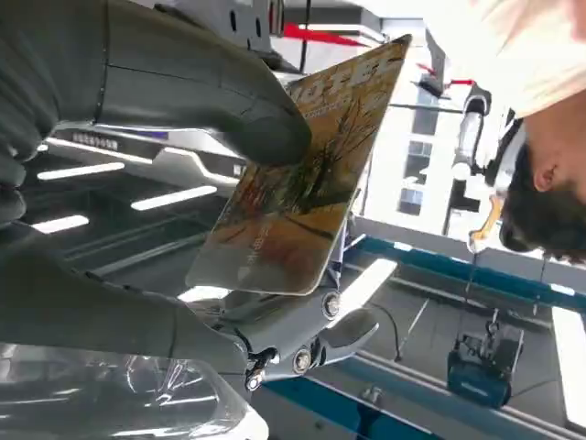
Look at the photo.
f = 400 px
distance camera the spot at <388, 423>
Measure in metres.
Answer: 1.962 metres.
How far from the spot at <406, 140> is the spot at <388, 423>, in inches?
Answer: 122.8 inches.
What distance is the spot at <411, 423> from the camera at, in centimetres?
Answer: 192.0 centimetres.
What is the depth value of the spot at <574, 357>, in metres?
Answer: 2.456 metres.
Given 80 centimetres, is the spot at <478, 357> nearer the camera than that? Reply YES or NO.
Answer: NO.
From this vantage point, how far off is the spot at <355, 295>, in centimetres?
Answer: 302.7 centimetres.
